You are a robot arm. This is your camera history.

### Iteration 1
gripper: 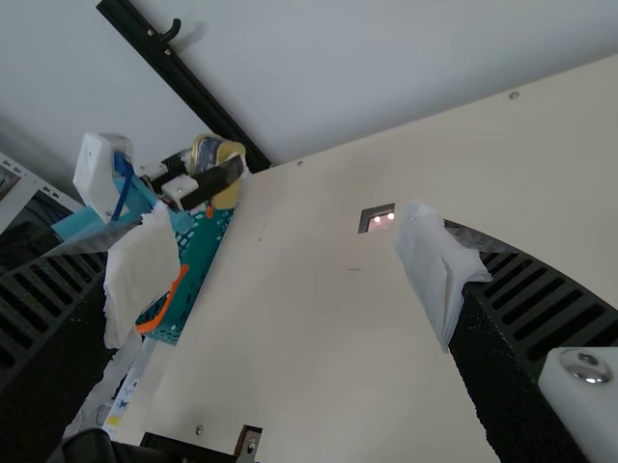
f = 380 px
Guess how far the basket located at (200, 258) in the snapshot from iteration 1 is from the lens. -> around 80.8 cm

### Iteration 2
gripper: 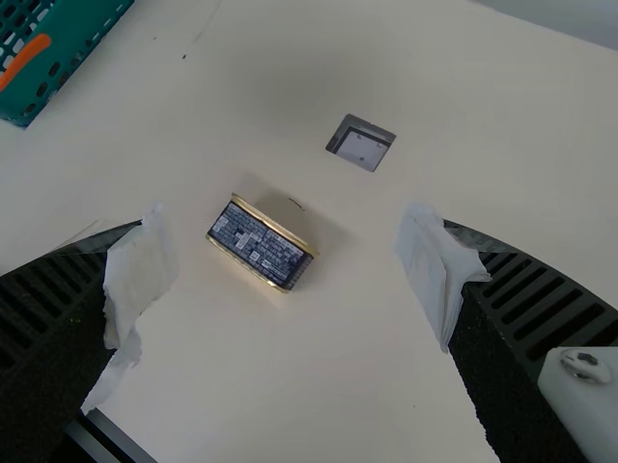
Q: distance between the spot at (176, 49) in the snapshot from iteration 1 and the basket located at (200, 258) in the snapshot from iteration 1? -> around 44.0 cm
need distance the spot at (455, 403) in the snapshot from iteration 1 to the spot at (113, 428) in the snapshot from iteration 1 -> around 108.6 cm

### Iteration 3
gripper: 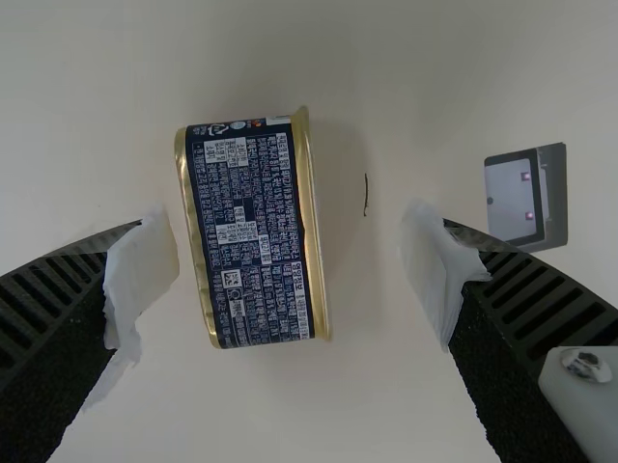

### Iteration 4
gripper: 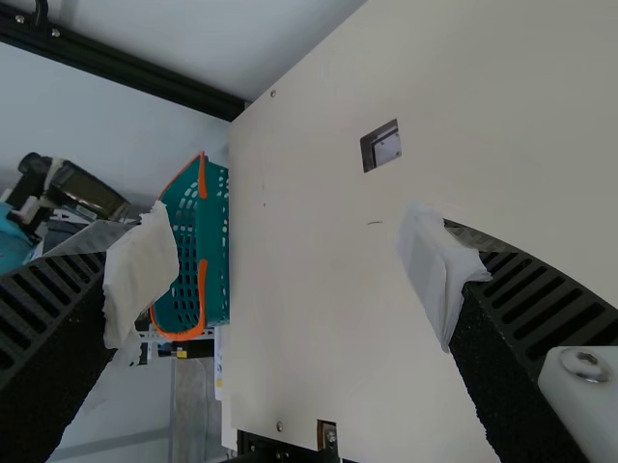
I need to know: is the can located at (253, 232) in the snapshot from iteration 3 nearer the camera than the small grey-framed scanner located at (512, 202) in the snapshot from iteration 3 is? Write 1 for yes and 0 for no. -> 1
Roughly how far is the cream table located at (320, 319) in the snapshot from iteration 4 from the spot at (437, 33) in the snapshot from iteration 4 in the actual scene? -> around 39.2 cm
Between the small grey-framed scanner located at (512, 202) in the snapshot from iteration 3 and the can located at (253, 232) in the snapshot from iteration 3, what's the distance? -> around 15.8 cm
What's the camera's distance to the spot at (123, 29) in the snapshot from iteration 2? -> around 51.4 cm
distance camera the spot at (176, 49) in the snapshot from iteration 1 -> around 78.5 cm
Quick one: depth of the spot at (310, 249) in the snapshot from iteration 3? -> around 14.5 cm
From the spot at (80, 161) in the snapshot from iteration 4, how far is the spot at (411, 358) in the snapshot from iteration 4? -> around 103.7 cm
